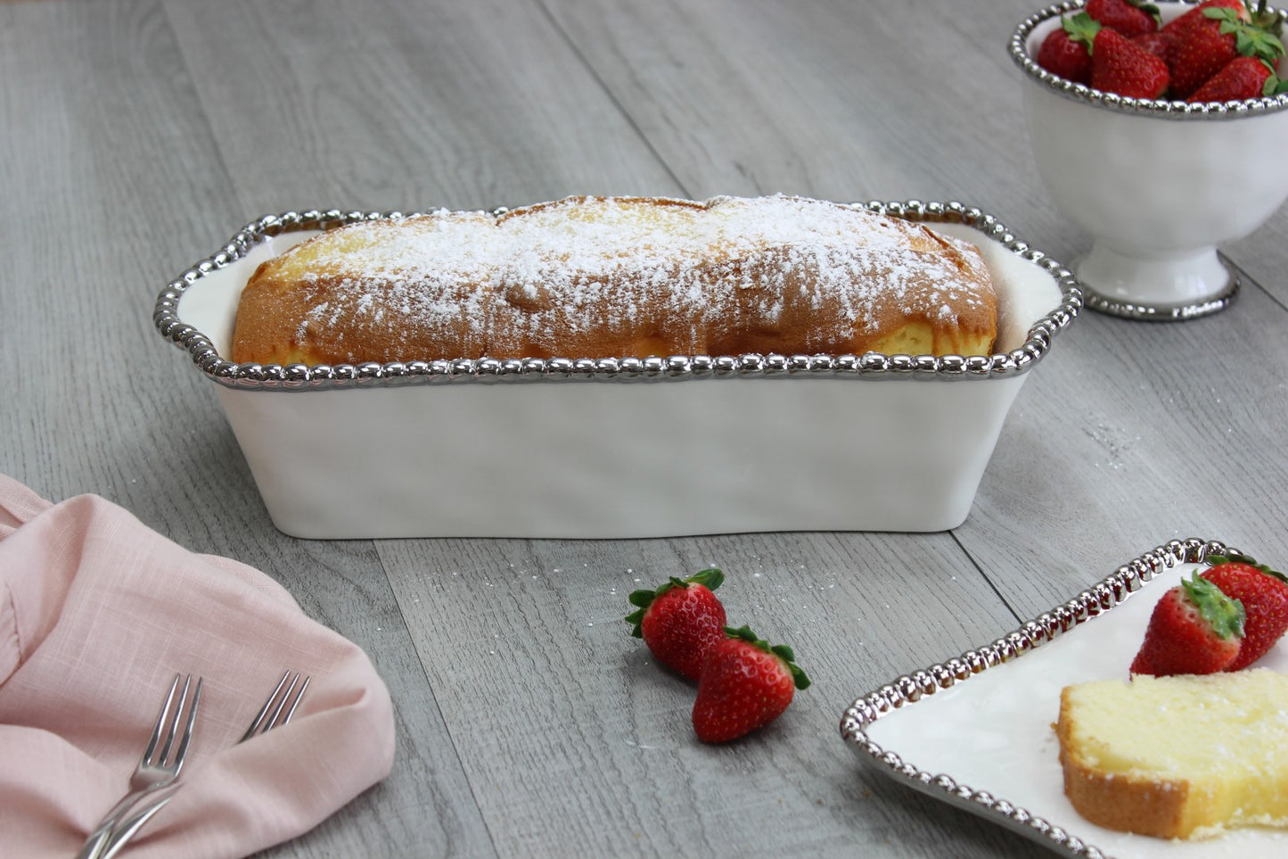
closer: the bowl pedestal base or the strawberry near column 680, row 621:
The strawberry.
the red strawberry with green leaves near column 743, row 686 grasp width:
3.1 cm.
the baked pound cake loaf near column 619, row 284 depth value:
74.9 cm.
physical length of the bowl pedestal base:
7.1 cm.
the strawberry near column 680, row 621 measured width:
3.4 cm.
